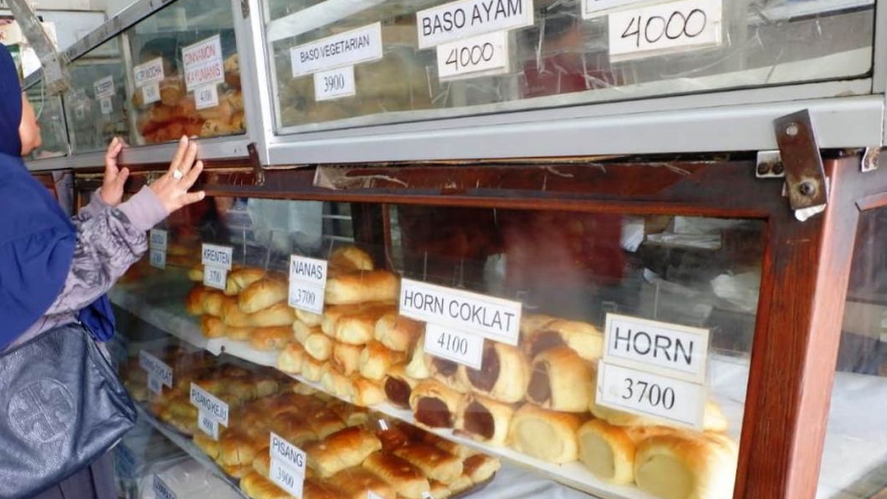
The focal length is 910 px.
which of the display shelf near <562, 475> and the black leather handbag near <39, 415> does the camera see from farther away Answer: black leather handbag
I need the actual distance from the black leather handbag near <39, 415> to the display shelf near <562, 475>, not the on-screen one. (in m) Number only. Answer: 0.889
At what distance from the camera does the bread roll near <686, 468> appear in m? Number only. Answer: 0.925
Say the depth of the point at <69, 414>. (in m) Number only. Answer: 1.516
